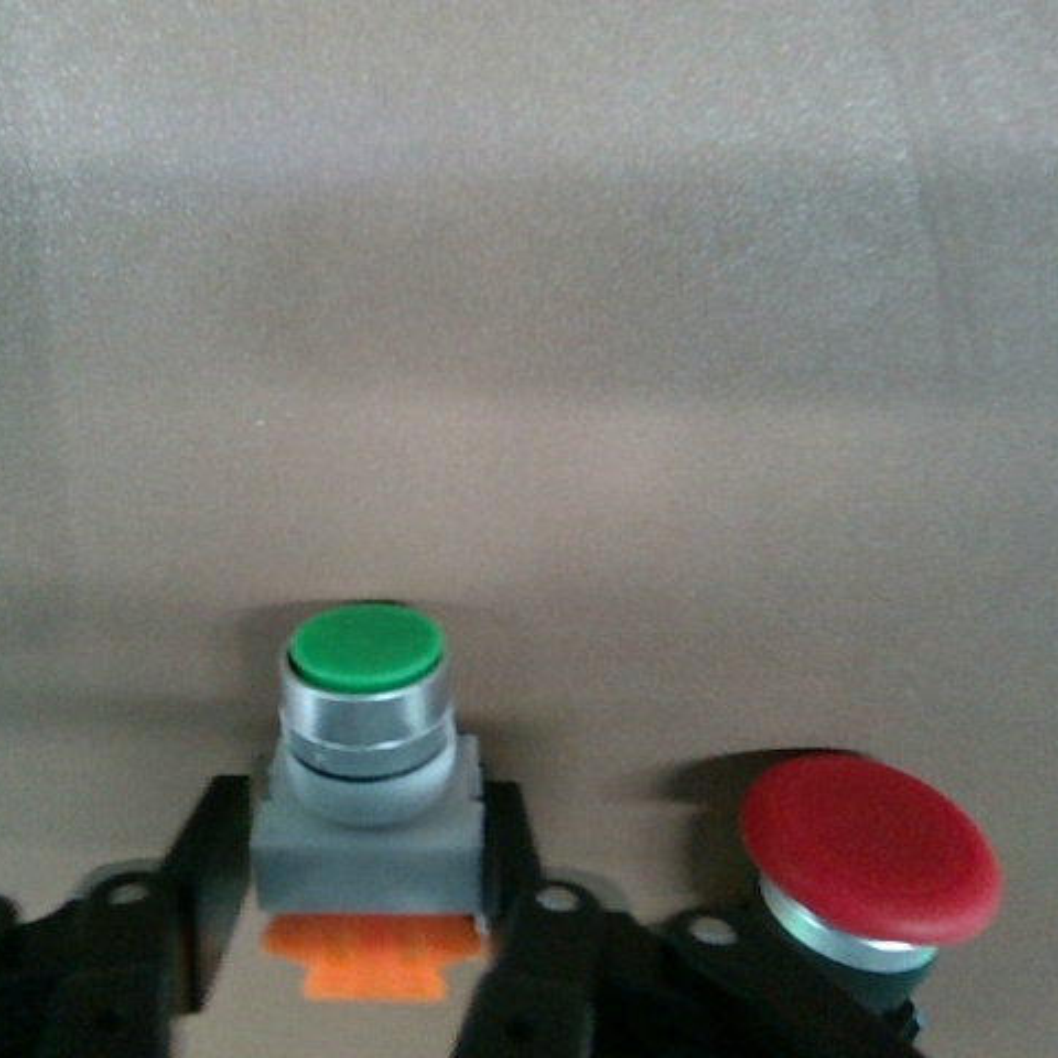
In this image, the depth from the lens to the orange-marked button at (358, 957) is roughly 14 centimetres.
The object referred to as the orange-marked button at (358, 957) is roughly 3 centimetres long.
